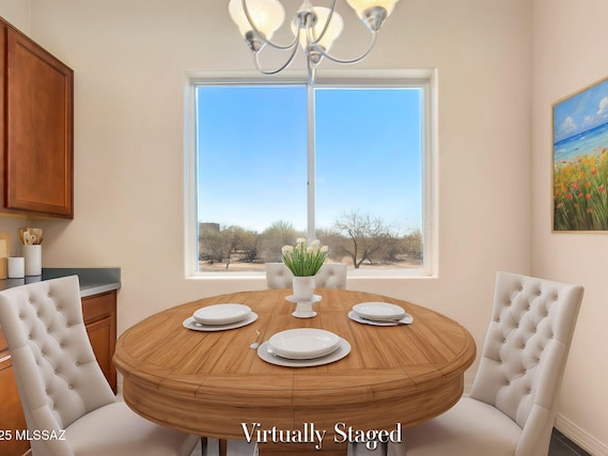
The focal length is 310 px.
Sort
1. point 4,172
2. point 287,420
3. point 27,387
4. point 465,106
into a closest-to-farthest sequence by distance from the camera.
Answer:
point 287,420 → point 27,387 → point 4,172 → point 465,106

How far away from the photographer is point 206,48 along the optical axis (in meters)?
2.32

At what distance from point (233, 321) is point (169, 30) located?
7.45ft

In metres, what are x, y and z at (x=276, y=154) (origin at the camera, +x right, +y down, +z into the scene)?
(-0.22, -0.60, 2.50)

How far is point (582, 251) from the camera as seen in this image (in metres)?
1.76

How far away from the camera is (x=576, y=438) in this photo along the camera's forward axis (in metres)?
1.76

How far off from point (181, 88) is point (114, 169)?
773mm

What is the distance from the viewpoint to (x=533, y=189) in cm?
220

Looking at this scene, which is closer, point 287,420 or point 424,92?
point 287,420

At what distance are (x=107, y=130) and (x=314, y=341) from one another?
2.28 m

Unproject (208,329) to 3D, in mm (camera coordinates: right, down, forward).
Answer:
(-343, 369, 1125)

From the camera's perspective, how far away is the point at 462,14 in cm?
225

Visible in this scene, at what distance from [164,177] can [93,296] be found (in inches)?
36.2

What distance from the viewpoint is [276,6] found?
1.28 m

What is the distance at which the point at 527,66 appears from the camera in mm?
2232

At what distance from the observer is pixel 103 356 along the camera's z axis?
2093 millimetres

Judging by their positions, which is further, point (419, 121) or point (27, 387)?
point (419, 121)

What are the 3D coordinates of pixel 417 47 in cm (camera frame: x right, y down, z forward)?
(85, -135, 227)

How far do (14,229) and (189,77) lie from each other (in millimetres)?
1657

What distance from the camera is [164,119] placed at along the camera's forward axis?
231 centimetres

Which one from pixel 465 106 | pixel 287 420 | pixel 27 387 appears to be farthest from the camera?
pixel 465 106

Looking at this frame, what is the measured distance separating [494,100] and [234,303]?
2311 millimetres

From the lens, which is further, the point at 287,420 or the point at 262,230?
the point at 262,230
